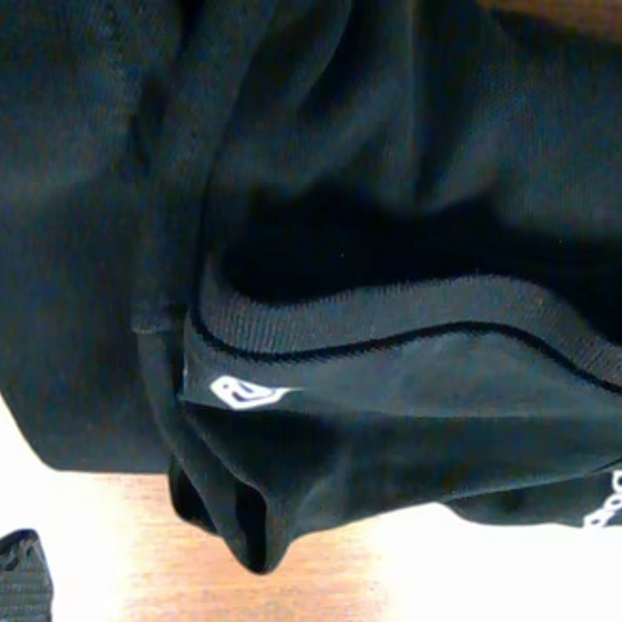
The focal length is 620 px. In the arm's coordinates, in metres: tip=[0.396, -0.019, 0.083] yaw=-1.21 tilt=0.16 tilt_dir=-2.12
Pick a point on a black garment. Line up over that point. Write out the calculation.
Black garment: pixel (537, 258)
Going straight down, the gripper lands at: (325, 362)
Offset right in the picture: about 0.060 m
Offset up in the picture: about 0.007 m
Picture right, in the arm's axes = (cos(yaw), sin(yaw)) = (cos(-1.21), sin(-1.21)) = (0.353, -0.936)
Picture up, in the arm's axes = (-sin(yaw), cos(yaw)) = (0.936, 0.353)
Move = offset right * picture right + offset up * picture up = 0.060 * (0.353, -0.936) + 0.007 * (0.936, 0.353) = (0.028, -0.054) m
Goal = tip + move = (0.396, -0.019) + (0.028, -0.054) = (0.424, -0.073) m
Distance to move = sqrt(0.028^2 + (-0.054)^2) = 0.061 m
Lined up to begin with (within 0.02 m)? 0.061 >= 0.02, so no
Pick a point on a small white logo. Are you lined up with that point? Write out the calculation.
Small white logo: pixel (243, 395)
Going straight down, the gripper lands at: (325, 362)
Offset right in the picture: about -0.020 m
Offset up in the picture: about -0.013 m
Picture right, in the arm's axes = (cos(yaw), sin(yaw)) = (cos(-1.21), sin(-1.21)) = (0.353, -0.936)
Picture up, in the arm's axes = (-sin(yaw), cos(yaw)) = (0.936, 0.353)
Move = offset right * picture right + offset up * picture up = -0.020 * (0.353, -0.936) + (-0.013) * (0.936, 0.353) = (-0.019, 0.014) m
Goal = tip + move = (0.396, -0.019) + (-0.019, 0.014) = (0.377, -0.005) m
Distance to move = sqrt((-0.019)^2 + 0.014^2) = 0.024 m
Lined up (within 0.02 m)? 0.024 >= 0.02, so no
